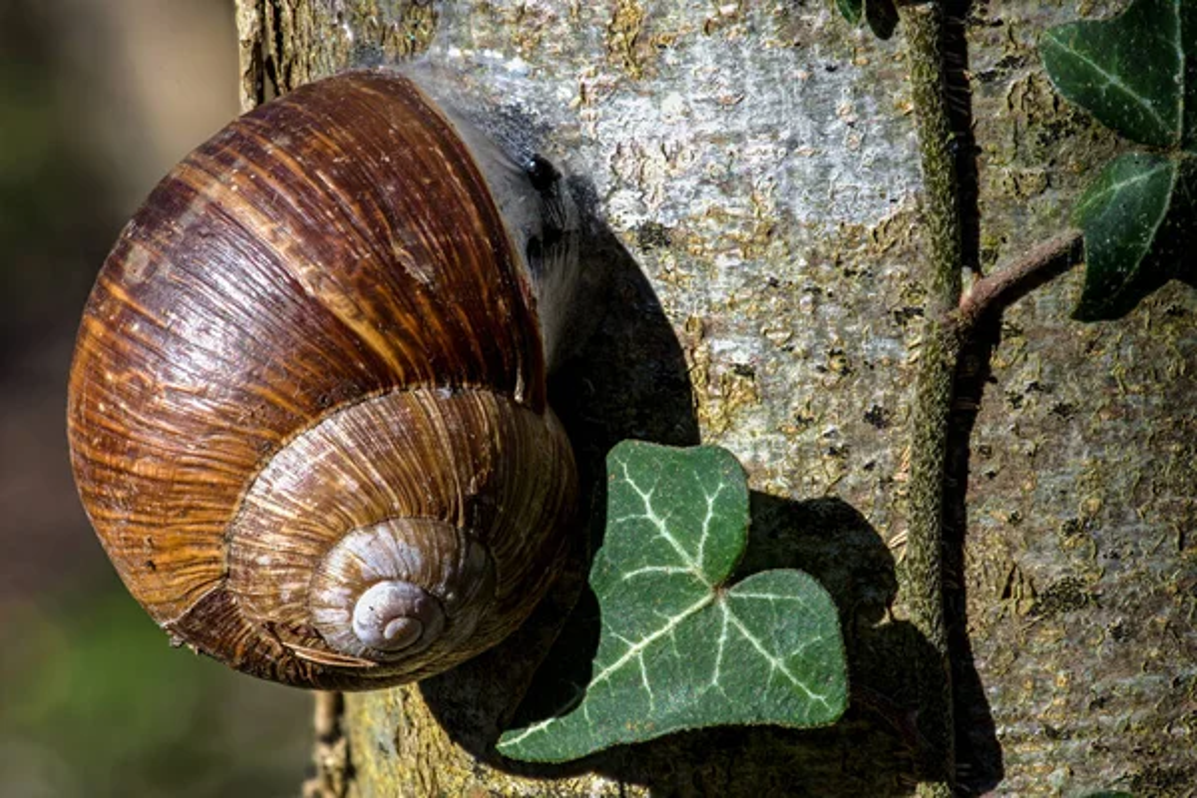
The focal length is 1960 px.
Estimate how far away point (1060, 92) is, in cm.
12.7
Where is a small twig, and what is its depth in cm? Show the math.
Location: (1020, 278)
Edge pixels: (956, 318), (1082, 238)
Size in pixels = √((1082 − 956)² + (318 − 238)²) = 149 px
Real size ≈ 1.0 cm
Depth = focal length × real size ÷ size in pixels = 1960 × 1.0 ÷ 149 = 13.2 cm
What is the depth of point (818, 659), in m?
0.126
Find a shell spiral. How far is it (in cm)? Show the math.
Location: (326, 396)
Edge pixels: (302, 90), (350, 689)
Size in pixels = √((350 − 302)² + (689 − 90)²) = 601 px
Real size ≈ 3.9 cm
Depth = focal length × real size ÷ size in pixels = 1960 × 3.9 ÷ 601 = 12.7 cm
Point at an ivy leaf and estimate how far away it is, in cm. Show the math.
Location: (685, 621)
Edge pixels: (633, 741), (741, 469)
Size in pixels = √((741 − 633)² + (741 − 469)²) = 293 px
Real size ≈ 1.9 cm
Depth = focal length × real size ÷ size in pixels = 1960 × 1.9 ÷ 293 = 12.7 cm
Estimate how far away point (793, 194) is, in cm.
13.3
